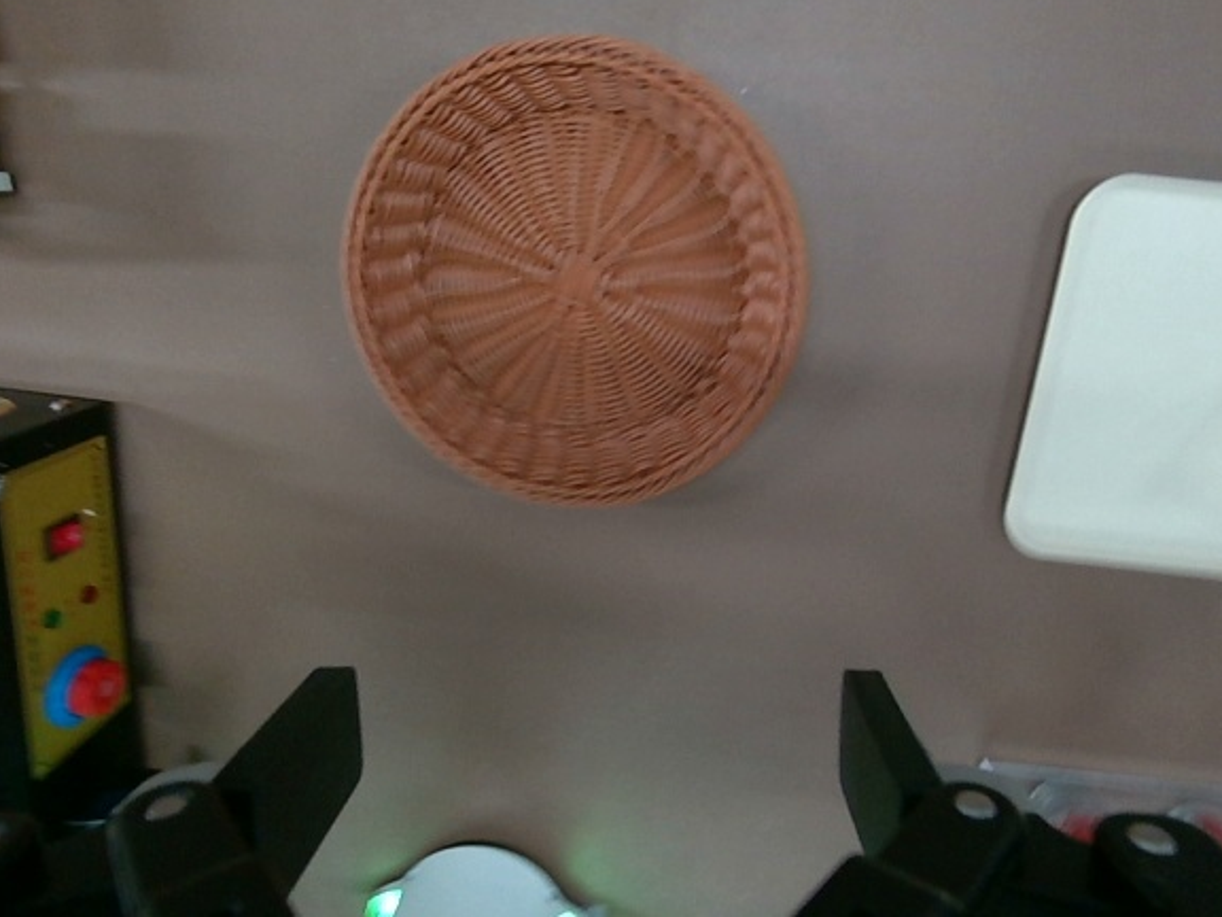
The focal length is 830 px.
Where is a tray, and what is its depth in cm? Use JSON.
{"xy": [1150, 387], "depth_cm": 56.5}
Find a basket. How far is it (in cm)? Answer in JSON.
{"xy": [573, 270], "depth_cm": 55.7}
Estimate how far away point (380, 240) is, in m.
0.530
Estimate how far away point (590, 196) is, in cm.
54.2
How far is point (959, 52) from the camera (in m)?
0.518
